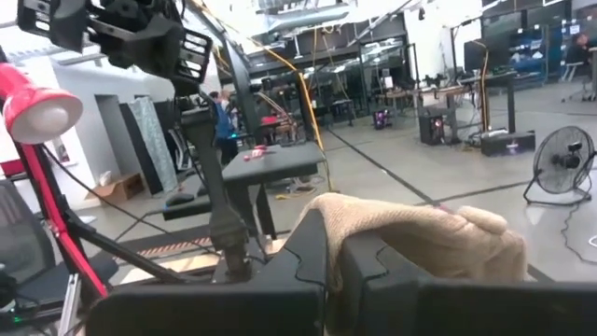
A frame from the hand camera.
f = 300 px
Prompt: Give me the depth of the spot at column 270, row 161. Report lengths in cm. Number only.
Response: 136.6

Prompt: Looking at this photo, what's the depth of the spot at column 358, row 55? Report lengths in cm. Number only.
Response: 646.5

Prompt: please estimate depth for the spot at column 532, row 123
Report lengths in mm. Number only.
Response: 4573

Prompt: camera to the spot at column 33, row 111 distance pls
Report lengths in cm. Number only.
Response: 52.1

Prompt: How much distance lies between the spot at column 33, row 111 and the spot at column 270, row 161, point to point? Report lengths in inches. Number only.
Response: 36.0

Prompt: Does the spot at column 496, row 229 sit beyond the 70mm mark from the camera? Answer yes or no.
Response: yes

